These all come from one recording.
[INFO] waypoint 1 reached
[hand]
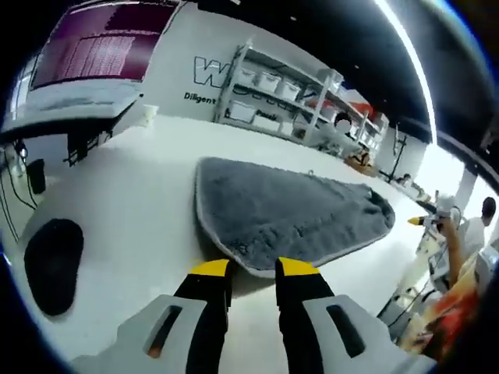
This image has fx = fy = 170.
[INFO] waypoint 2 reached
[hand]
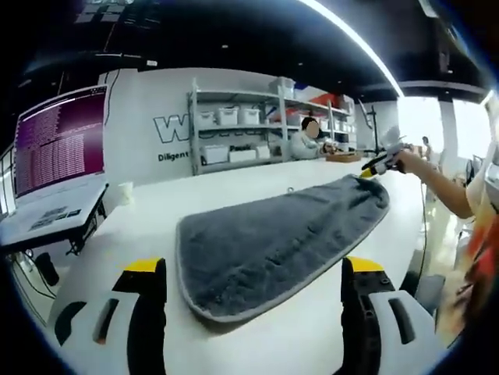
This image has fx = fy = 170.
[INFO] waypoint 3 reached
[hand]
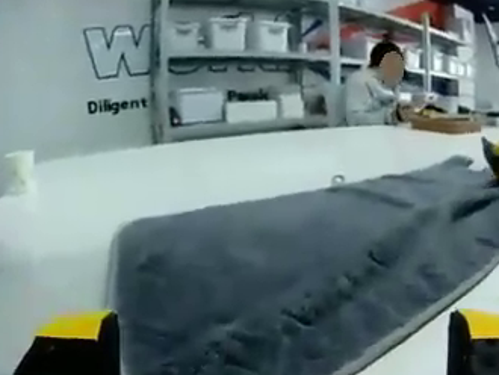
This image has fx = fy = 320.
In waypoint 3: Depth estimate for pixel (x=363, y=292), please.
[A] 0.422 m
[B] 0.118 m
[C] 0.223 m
[C]
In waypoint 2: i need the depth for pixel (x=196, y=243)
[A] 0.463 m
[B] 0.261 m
[B]
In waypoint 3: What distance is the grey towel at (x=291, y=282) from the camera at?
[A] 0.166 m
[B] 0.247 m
[B]
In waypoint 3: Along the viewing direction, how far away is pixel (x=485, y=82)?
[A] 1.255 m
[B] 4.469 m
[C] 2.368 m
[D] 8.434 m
[B]
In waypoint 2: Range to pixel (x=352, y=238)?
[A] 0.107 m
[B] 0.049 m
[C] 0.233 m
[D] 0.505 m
[C]
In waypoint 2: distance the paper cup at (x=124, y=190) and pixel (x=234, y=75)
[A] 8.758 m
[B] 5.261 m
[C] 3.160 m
[C]
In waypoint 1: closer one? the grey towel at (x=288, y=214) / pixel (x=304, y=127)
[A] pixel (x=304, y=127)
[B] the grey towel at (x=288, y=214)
[B]
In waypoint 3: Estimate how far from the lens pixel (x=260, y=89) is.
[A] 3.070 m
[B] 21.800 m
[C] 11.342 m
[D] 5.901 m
[A]
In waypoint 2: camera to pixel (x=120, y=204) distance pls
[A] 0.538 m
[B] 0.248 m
[A]
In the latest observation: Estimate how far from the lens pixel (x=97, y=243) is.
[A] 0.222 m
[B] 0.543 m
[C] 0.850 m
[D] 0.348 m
[D]
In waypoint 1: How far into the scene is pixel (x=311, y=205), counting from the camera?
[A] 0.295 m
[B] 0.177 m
[A]
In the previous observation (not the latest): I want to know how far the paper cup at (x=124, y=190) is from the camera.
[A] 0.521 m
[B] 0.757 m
[A]
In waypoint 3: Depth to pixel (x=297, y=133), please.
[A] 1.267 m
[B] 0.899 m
[A]
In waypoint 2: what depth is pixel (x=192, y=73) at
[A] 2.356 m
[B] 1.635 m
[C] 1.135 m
[A]
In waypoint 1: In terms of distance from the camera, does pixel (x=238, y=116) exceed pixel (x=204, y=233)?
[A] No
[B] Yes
[B]
